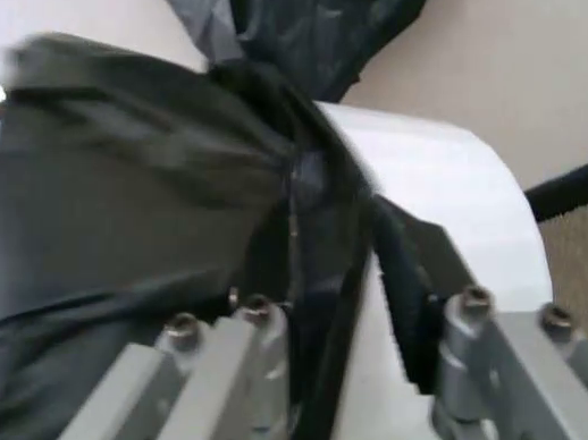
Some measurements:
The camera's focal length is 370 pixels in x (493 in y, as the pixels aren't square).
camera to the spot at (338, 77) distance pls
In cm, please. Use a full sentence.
The spot at (338, 77) appears at a camera distance of 38.5 centimeters.
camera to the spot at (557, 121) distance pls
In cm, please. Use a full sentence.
The spot at (557, 121) appears at a camera distance of 45.9 centimeters.
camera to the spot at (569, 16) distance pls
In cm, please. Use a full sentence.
The spot at (569, 16) appears at a camera distance of 38.3 centimeters.
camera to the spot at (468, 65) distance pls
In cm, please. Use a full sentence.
The spot at (468, 65) appears at a camera distance of 44.4 centimeters.
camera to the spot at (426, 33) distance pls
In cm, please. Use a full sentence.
The spot at (426, 33) appears at a camera distance of 43.4 centimeters.
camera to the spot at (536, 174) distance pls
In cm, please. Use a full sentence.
The spot at (536, 174) appears at a camera distance of 51.5 centimeters.
